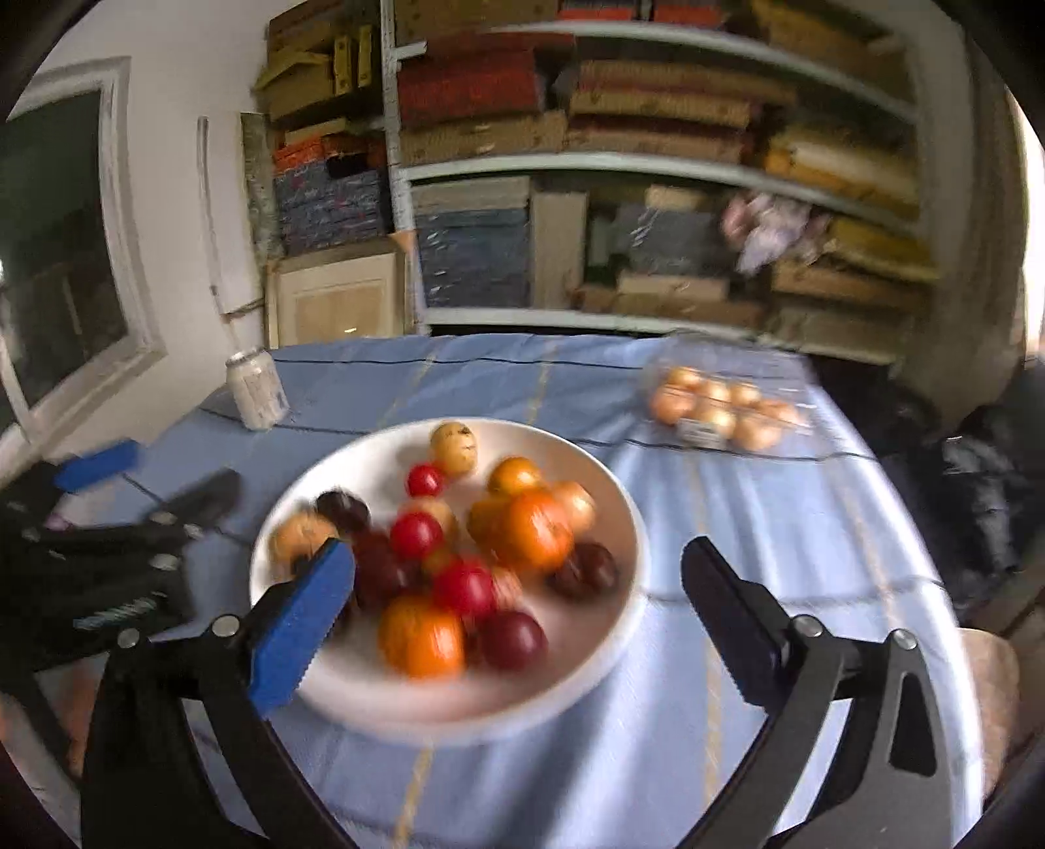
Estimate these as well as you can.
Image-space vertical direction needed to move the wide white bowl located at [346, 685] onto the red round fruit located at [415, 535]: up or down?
Up

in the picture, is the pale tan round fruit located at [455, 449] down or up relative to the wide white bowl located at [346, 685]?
Up

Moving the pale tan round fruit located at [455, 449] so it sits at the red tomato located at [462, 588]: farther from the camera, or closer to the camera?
Closer

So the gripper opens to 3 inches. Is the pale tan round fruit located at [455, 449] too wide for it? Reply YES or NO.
NO

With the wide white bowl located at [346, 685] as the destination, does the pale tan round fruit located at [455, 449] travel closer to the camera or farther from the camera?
Closer

